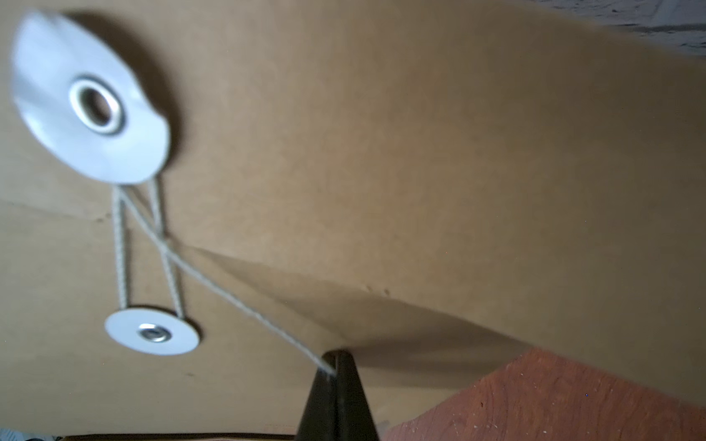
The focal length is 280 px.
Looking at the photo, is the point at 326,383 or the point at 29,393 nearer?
the point at 326,383

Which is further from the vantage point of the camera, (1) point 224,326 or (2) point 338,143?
(1) point 224,326

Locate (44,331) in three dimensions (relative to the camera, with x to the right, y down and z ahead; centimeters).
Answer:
(-9.7, 3.3, 8.4)

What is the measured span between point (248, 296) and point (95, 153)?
0.043 metres

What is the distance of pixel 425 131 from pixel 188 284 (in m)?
0.065

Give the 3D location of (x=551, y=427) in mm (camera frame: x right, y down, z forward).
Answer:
(168, 164, 254)

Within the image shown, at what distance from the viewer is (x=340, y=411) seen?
0.236ft

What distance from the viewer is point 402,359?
98 millimetres

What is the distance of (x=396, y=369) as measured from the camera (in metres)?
0.104

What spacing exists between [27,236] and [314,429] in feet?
0.248

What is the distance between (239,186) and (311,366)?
0.249 feet

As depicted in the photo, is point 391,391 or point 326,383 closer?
point 326,383

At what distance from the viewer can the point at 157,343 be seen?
0.280ft

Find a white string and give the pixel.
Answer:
[230, 297]

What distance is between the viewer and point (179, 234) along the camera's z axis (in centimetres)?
5.7

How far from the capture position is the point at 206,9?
3.7 cm

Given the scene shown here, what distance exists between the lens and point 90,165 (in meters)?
0.046

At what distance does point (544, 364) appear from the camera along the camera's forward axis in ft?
0.877
